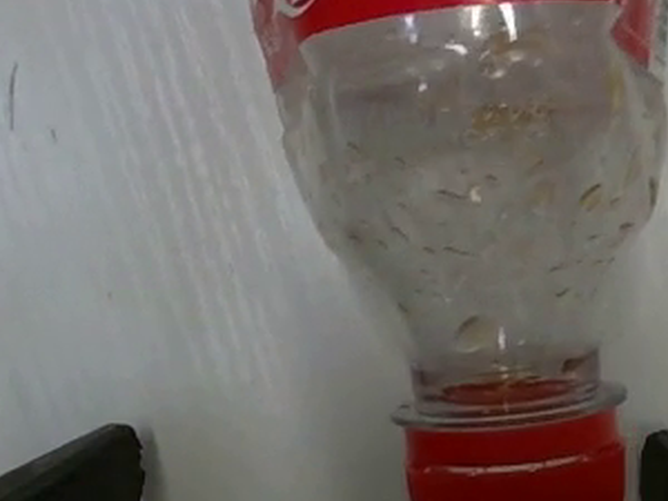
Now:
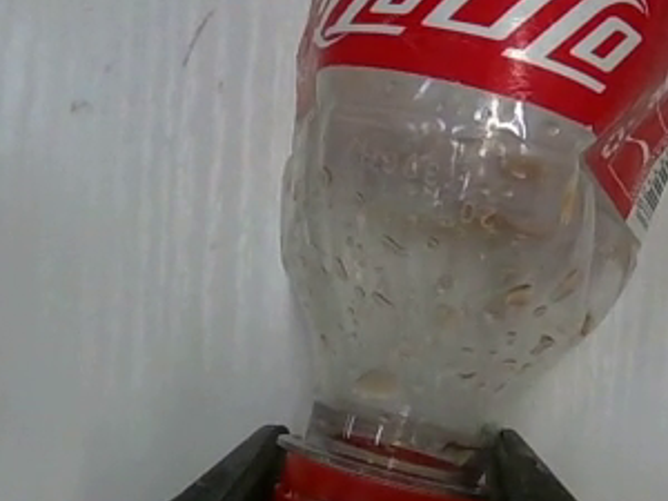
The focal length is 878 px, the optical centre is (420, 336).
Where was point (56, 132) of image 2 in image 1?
out of view
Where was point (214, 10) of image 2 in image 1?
[17, 69]
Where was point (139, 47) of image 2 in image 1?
out of view
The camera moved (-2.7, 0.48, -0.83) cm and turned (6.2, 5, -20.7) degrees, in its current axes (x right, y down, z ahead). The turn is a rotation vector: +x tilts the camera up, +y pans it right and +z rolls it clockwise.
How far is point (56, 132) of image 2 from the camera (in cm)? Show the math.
Same point in image 1: out of view, so can't triangulate
Depth by eye ≈ 15.5 cm
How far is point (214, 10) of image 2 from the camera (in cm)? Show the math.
Same point in image 1: (17, 69)
Lens distortion: small
With the camera's turn undone = (17, 69) rotated by (-6.2, -5, 20.7) degrees = (45, 22)
Disparity in x = 45 − 214 = -169 px
Pixels from centre = 45 − 420 = -375 px
Depth = (focal length × move right − pixels from centre × move ahead) / disparity = (878 × (-2.7) − (-375) × (-0.83)) / (-169) = (-2370.6 − 311.25) / (-169) = -2681.85 / (-169) = 15.9 cm
